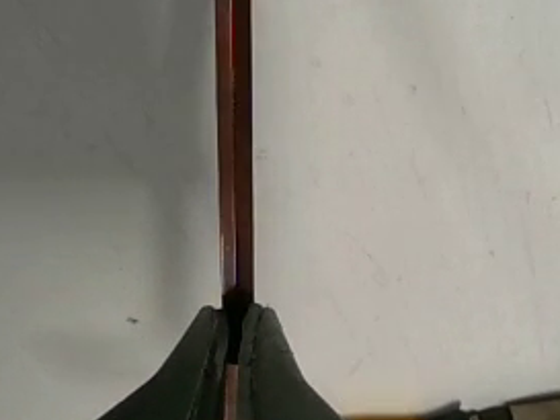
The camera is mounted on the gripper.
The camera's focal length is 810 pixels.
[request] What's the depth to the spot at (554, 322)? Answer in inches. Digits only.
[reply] 8.5
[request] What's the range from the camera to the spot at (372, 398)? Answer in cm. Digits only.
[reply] 23.8
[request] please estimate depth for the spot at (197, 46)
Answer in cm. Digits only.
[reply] 15.4
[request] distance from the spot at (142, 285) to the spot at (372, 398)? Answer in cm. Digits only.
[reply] 8.2
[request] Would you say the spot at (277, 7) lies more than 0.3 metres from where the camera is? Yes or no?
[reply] No.
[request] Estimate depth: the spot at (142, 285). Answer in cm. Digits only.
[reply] 20.0
